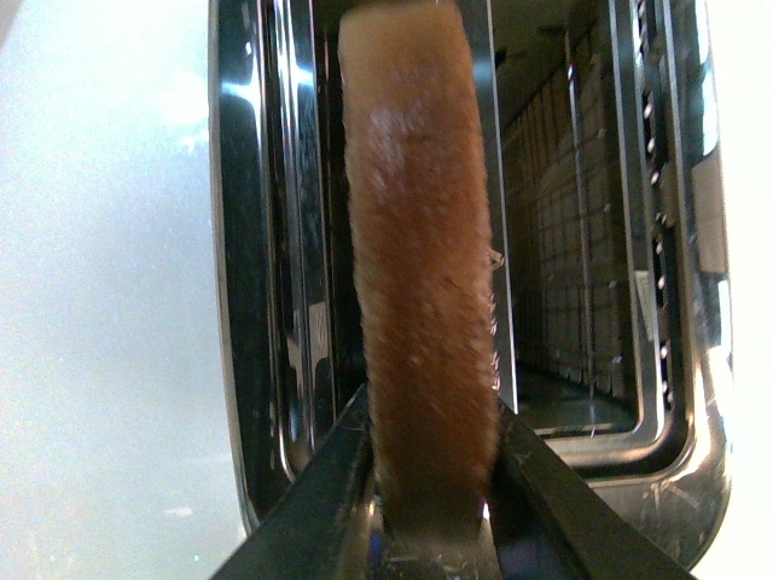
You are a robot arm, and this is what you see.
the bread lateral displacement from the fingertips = Left 0.3 cm
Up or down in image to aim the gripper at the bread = Up
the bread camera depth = 6.9 cm
